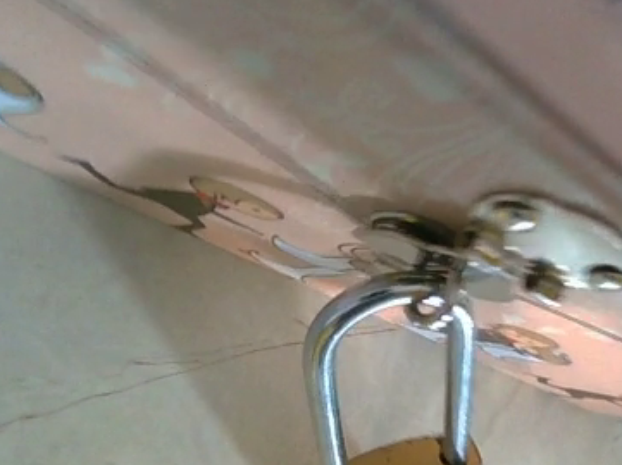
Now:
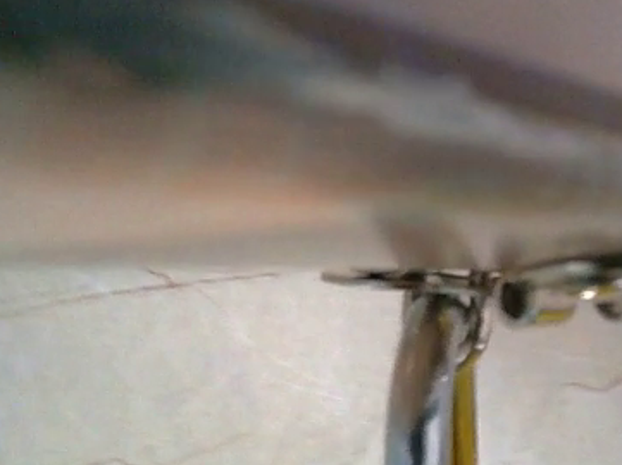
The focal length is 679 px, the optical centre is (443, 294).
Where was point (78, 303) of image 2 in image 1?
[263, 353]
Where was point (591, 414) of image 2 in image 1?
out of view
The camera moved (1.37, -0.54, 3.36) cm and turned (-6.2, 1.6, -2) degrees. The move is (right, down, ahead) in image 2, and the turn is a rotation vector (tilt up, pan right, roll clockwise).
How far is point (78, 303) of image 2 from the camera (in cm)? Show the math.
Same point in image 1: (263, 353)
Lens distortion: small
With the camera's turn undone = (263, 353) rotated by (6.2, -1.6, 2) degrees = (242, 273)
Parallax in x = 242 - 78 = 164 px
Pixels from centre = 242 - 443 = -201 px
Depth = (focal length · move right - pixels from centre · move ahead) / parallax = (679 · 1.37 - (-201) · 3.36) / 164 = (930.23 - (-675.36)) / 164 = 1605.59 / 164 = 9.8 cm
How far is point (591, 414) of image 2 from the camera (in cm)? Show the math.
Same point in image 1: out of view, so can't triangulate
Depth ≈ 18.1 cm
